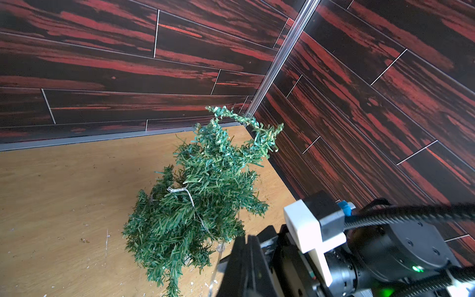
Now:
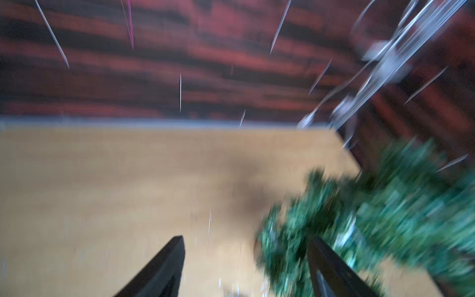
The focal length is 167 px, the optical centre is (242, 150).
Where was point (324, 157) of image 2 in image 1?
hidden
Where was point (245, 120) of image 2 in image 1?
[150, 126]
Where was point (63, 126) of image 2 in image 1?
out of view
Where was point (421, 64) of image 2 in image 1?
[290, 68]
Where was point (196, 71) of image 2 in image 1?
[63, 80]
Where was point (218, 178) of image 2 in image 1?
[119, 193]
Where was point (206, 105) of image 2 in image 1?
[93, 117]
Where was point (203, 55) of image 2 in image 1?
[66, 63]
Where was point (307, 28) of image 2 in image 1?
[185, 38]
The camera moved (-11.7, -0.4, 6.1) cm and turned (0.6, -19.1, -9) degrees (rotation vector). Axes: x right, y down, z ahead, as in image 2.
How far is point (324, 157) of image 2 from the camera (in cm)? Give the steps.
In image 1: hidden, so can't triangulate
Depth by eye ≈ 69.9 cm
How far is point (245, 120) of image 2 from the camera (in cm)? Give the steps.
In image 1: (150, 126)
Lens distortion: small
Without the rotation = (150, 126) rotated by (-0.6, 19.1, 9) degrees = (217, 122)
Shift in x = 217 − 245 = -28 px
Pixels from centre = 217 − 242 = -25 px
Depth = (focal length × move right − pixels from centre × move ahead) ÷ shift = (167 × (-11.7) − (-25) × 6.1) ÷ (-28) = (-1953.9 − (-152.5)) ÷ (-28) = -1801.4 ÷ (-28) = 64.3 cm
